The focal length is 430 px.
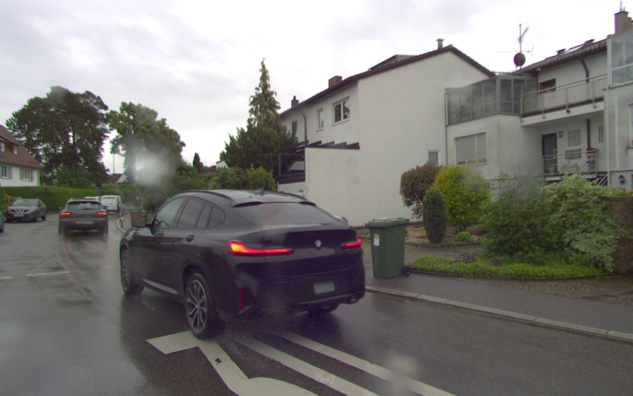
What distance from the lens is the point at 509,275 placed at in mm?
7592

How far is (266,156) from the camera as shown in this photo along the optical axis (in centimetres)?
2489

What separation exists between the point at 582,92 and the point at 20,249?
80.1 feet

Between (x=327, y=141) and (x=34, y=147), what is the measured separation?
57.6 meters

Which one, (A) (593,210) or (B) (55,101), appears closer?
(A) (593,210)

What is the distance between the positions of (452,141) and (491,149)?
2.91 m

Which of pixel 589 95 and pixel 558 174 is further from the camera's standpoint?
pixel 558 174

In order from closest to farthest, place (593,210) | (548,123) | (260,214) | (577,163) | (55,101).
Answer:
(260,214) → (593,210) → (577,163) → (548,123) → (55,101)

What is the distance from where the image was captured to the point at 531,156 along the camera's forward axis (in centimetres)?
2249

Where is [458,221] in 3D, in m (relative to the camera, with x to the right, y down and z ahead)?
(4.90, 0.78, 14.94)

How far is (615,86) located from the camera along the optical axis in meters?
16.5

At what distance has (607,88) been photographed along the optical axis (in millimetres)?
16728

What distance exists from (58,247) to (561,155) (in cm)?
2264

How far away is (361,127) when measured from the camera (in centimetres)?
2218

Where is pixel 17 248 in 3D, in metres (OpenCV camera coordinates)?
(-10.04, 1.64, 14.50)

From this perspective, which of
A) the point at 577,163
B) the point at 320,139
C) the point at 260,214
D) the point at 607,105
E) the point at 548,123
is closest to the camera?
the point at 260,214

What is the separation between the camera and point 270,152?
82.5ft

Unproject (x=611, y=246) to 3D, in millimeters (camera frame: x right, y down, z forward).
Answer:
(5514, 883, 8059)

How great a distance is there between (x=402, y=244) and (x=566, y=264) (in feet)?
18.9

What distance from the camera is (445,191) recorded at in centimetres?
1494

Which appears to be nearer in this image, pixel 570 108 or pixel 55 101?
pixel 570 108

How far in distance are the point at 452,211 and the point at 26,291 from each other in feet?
40.7

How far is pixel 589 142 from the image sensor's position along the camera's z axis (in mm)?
20428
